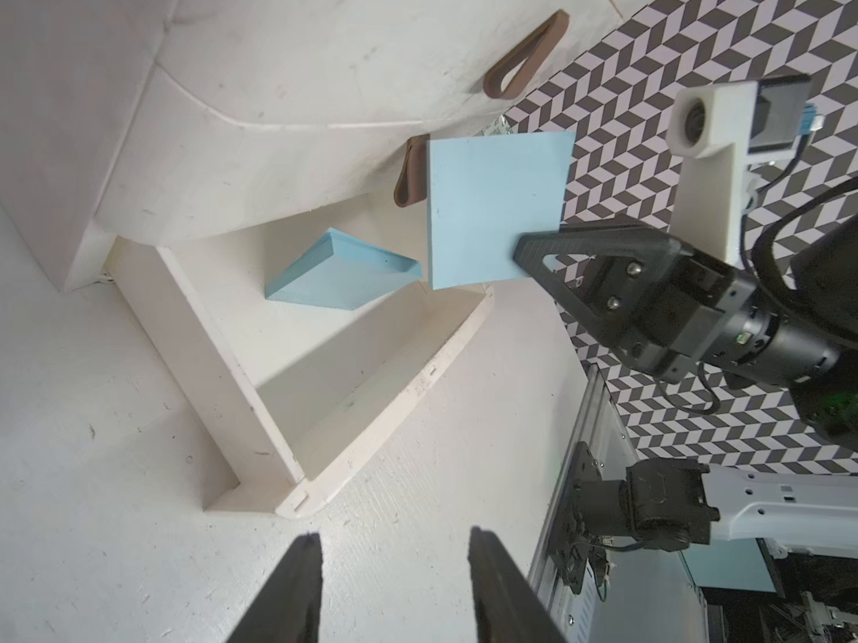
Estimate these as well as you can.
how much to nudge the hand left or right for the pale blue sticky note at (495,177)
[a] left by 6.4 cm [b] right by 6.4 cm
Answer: b
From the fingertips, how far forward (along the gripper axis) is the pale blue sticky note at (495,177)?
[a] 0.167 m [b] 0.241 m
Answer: a
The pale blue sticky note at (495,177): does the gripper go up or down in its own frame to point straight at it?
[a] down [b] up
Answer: b
